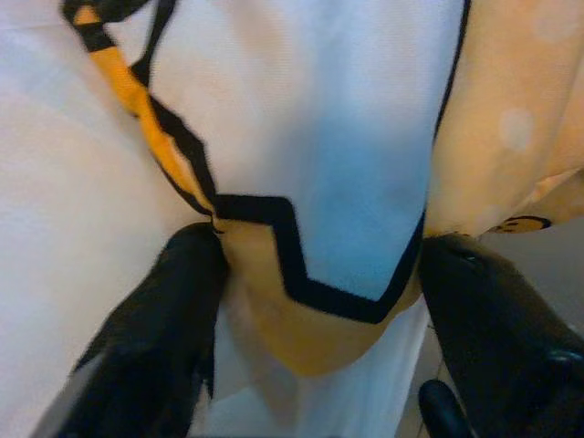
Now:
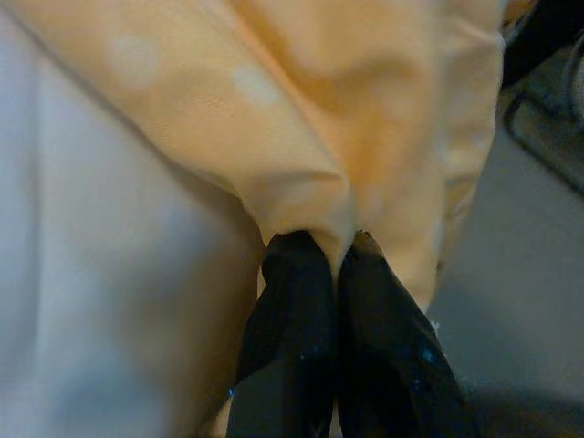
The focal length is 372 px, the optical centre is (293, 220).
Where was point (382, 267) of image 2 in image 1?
on the gripper
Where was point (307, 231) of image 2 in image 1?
moved
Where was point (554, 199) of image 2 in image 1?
out of view
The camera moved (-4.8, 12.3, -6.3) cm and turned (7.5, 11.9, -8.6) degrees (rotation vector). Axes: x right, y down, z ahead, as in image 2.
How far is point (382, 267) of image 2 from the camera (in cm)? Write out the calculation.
Match in image 1: it moves with the camera, so can't triangulate
Depth by eye ~ 6.9 cm
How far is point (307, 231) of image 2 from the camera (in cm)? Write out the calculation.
Match in image 1: it moved, so can't triangulate
Depth by eye ~ 7.3 cm
